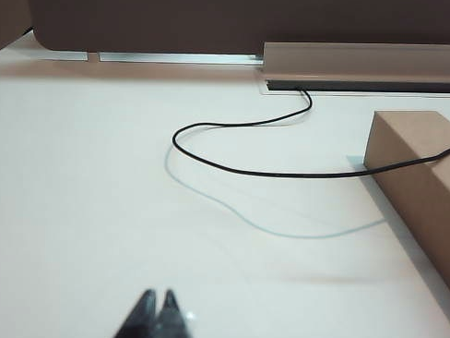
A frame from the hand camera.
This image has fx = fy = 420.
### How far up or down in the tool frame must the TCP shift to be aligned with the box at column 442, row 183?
down 0.107 m

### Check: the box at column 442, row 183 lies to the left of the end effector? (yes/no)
no

